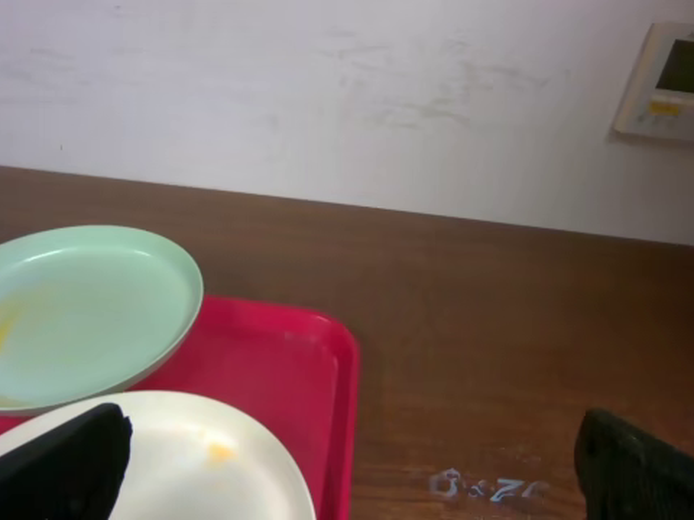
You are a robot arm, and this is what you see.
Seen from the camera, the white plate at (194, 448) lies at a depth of 27.0 cm.
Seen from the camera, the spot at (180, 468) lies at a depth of 26.2 cm.
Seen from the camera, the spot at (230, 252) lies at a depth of 48.9 cm.
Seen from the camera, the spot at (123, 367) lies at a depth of 32.2 cm.
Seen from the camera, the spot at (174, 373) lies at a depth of 32.8 cm.
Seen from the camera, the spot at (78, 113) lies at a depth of 57.5 cm.
